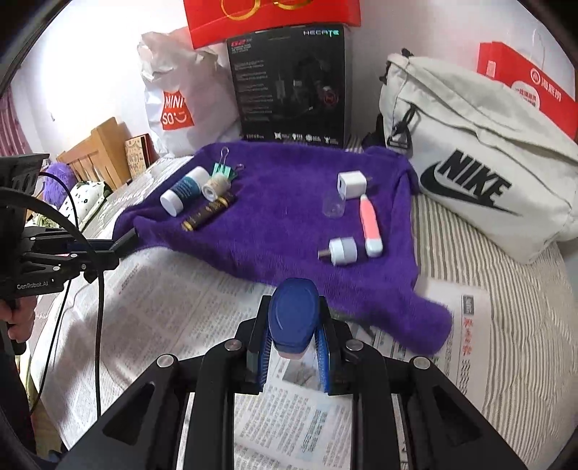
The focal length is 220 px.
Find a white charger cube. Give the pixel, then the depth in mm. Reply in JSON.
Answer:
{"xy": [351, 184], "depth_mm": 252}

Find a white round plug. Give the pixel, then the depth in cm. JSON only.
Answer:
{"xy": [341, 250], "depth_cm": 19.1}

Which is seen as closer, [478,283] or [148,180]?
[478,283]

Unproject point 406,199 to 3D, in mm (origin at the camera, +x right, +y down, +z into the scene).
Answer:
(124, -52, 219)

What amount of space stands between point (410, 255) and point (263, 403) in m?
0.166

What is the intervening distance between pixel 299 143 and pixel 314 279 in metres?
0.320

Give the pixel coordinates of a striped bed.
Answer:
(506, 307)

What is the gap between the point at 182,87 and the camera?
0.898 feet

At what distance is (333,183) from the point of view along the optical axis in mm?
293

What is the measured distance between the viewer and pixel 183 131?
35.8 cm

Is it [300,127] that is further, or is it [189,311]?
[300,127]

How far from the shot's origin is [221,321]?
18.1cm

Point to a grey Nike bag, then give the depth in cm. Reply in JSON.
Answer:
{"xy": [470, 184], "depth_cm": 19.5}

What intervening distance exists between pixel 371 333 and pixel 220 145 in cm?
36.8

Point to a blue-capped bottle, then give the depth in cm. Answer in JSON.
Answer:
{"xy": [293, 316], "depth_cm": 9.4}

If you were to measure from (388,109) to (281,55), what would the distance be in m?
0.196

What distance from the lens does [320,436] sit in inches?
4.42

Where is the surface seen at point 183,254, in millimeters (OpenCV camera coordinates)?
(-129, 10, 237)

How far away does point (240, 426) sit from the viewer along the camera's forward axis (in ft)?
0.392

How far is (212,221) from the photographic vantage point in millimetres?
263

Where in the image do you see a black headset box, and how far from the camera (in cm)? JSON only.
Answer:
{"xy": [289, 83], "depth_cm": 30.6}

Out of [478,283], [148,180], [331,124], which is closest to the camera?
[478,283]

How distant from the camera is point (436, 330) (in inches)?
5.31
